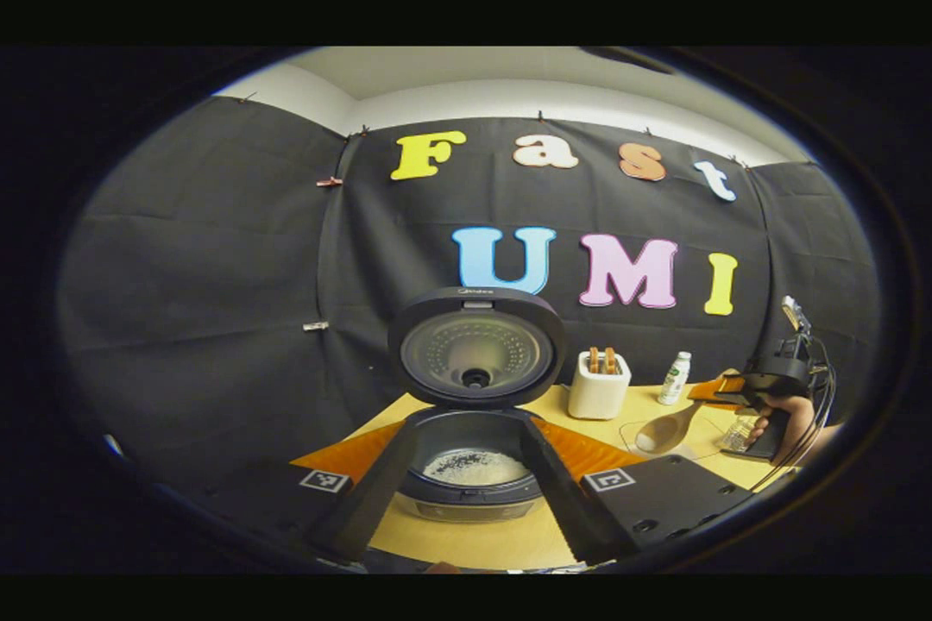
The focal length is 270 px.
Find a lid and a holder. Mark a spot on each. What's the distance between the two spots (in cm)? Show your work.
Lid: at (473, 337), depth ~ 37.2 cm
Holder: at (595, 398), depth ~ 59.5 cm
Difference in the image plane ~ 36.6 cm
Depth difference = 59.5 - 37.2 = 22.3 cm
Straight-line distance = sqrt(difference in the image plane**2 + depth difference**2) = sqrt(36.6**2 + 22.3**2) = 42.9 cm
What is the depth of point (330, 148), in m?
0.88
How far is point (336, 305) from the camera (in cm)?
101.1
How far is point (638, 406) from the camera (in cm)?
65.9
